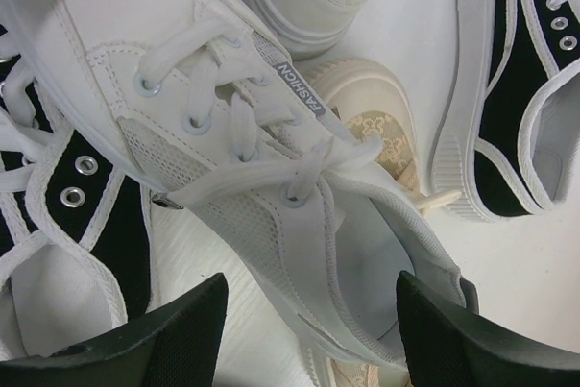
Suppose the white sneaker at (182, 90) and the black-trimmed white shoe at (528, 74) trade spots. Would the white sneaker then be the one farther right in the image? yes
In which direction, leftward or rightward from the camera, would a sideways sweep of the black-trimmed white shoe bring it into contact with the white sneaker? leftward
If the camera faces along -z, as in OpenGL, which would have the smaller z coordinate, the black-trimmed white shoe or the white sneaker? the black-trimmed white shoe
